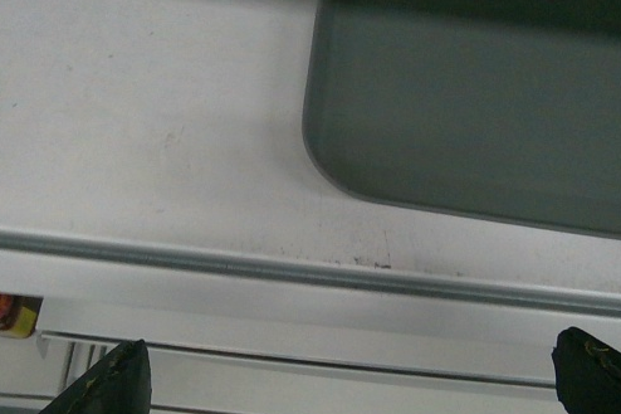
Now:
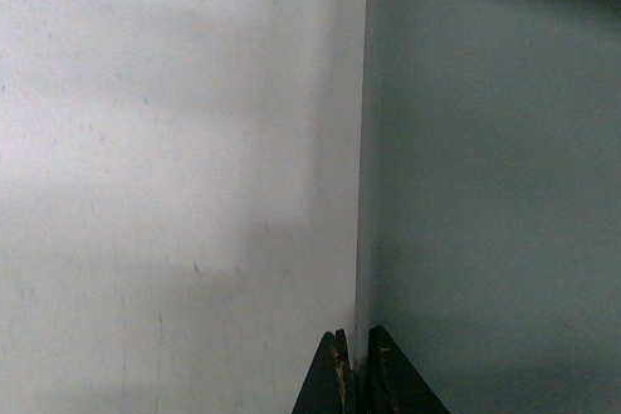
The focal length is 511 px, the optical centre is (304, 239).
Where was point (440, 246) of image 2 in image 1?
[452, 164]
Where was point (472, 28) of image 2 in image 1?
[462, 66]
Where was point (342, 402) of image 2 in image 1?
on the gripper
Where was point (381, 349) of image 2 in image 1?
on the gripper
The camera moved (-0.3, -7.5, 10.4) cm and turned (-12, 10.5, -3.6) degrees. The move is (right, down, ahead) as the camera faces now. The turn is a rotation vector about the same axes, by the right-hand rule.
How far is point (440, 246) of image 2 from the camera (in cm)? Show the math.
Same point in image 1: (452, 164)
Lens distortion: small
Corrected for the turn = (452, 164) rotated by (12, -10.5, 3.6) degrees = (367, 61)
Parallax in y = 61 - 246 = -185 px
Pixels from centre = 61 - 239 = -178 px
Depth = (focal length * move down - pixels from centre * move ahead) / parallax = (511 * (-7.5) - (-178) * 10.4) / (-185) = (-3832.5 - (-1851.2)) / (-185) = -1981.3 / (-185) = 10.7 cm
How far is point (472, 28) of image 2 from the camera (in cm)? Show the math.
Same point in image 1: (462, 66)
Lens distortion: small
Corrected for the turn = (462, 66) rotated by (12, -10.5, 3.6) degrees = (388, -45)
Parallax in x = 388 - 472 = -84 px
Pixels from centre = 388 - 304 = 84 px
Depth = (focal length * move right - pixels from centre * move ahead) / parallax = (511 * (-0.3) - 84 * 10.4) / (-84) = (-153.3 - 873.6) / (-84) = -1026.9 / (-84) = 12.2 cm
